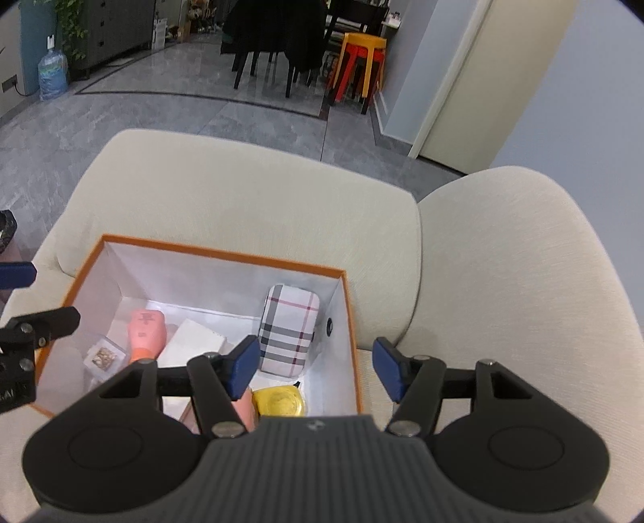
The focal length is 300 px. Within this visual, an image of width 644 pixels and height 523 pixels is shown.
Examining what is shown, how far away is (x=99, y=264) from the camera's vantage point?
0.890 ft

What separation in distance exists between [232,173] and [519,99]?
172.3 centimetres

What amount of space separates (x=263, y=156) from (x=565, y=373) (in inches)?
19.25

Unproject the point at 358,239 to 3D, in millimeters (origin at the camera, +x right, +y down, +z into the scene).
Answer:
(55, -48, 426)

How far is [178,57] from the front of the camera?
6.910 ft

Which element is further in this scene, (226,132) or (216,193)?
(226,132)

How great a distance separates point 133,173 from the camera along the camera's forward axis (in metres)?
0.386

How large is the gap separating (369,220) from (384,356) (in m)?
0.350

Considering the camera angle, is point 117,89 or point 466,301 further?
point 117,89

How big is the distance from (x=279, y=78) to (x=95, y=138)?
150.8 centimetres

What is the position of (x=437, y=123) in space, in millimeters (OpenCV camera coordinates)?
(673, -855, 1482)

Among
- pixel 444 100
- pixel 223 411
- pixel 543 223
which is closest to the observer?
pixel 223 411

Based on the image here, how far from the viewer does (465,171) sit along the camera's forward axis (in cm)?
168.8

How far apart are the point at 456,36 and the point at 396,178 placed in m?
0.870

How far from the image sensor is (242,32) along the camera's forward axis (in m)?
1.355

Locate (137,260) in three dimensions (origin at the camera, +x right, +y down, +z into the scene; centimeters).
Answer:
(-20.4, -1.4, 29.6)

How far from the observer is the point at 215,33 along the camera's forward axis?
3.033 metres

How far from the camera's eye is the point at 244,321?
0.370 m

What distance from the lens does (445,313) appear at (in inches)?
14.05

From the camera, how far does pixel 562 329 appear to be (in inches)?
8.42

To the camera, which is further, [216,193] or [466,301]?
[216,193]

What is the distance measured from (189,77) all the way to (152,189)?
206.6 centimetres

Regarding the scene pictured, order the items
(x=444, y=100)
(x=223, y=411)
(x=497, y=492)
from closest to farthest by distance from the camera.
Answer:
(x=497, y=492) < (x=223, y=411) < (x=444, y=100)
